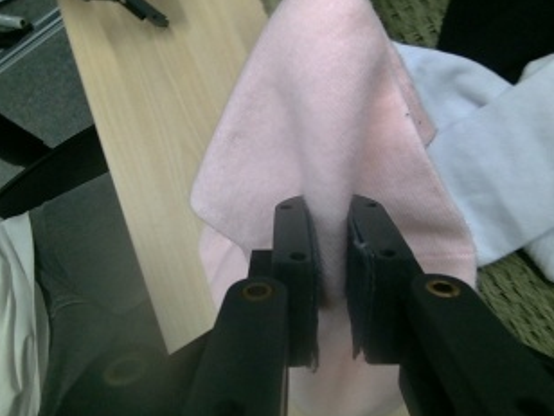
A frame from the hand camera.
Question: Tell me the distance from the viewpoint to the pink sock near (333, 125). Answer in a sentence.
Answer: The camera is 9.5 cm from the pink sock near (333, 125).

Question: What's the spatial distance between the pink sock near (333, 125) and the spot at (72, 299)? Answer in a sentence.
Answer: That's roughly 41.6 cm.

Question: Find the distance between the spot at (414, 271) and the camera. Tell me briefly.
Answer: Estimated at 7.6 cm.

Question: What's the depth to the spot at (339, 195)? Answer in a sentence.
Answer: I'd estimate 10.2 cm.

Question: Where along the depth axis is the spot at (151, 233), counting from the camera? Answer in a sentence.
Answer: The camera is 32.1 cm from the spot at (151, 233).

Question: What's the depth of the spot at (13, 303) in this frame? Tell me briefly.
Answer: Estimated at 38.5 cm.

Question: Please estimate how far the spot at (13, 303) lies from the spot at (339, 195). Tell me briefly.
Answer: approx 40.3 cm

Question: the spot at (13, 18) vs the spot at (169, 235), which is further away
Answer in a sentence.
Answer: That would be the spot at (13, 18).

